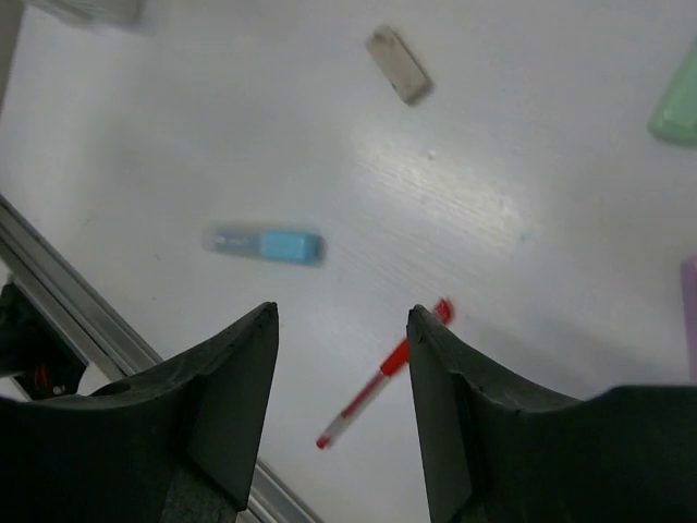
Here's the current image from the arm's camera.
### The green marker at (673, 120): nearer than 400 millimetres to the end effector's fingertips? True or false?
True.

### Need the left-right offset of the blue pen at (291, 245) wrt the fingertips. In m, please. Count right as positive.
-0.04

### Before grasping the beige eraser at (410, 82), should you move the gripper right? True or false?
True.

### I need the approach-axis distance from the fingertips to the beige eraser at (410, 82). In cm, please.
19

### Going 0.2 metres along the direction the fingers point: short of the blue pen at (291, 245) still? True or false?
False.

